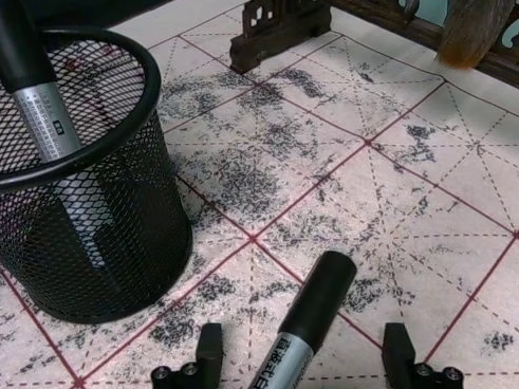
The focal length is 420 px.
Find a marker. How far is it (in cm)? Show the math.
Pixel: (311, 315)
Endpoints: (275, 339), (311, 357)
Apparent size = sqrt((311 - 275)^2 + (357 - 339)^2) = 40 px
True size ≈ 1.6 cm
Depth = focal length * true size / apparent size = 420 * 1.6 / 40 = 16.8 cm
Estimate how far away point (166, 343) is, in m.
0.18
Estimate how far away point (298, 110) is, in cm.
28.7
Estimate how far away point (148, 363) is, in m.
0.18
